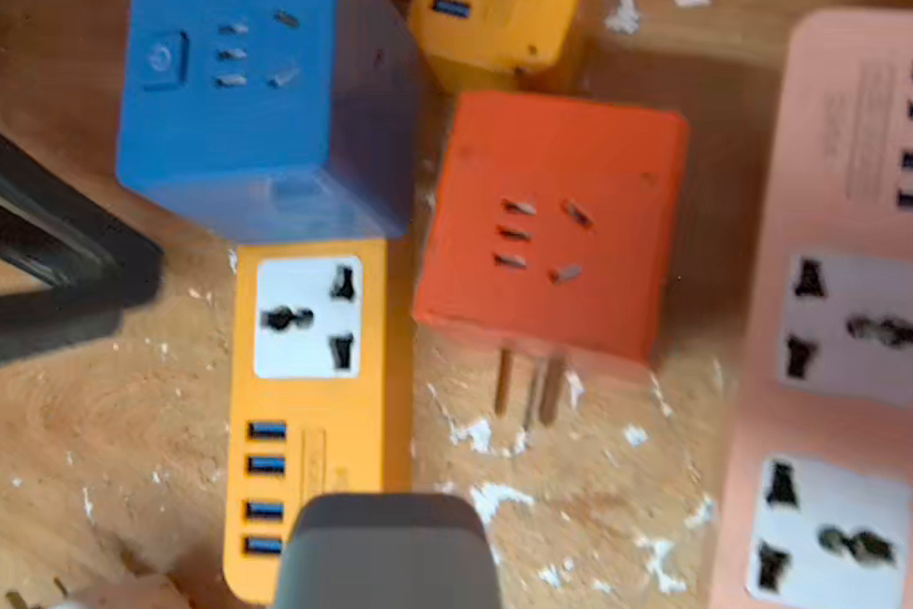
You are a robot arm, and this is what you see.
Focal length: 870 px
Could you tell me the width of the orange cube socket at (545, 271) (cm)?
It's about 5.8 cm across.
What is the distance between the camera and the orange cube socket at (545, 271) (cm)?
21.3 cm or so.
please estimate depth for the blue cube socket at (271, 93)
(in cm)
About 20.6 cm.
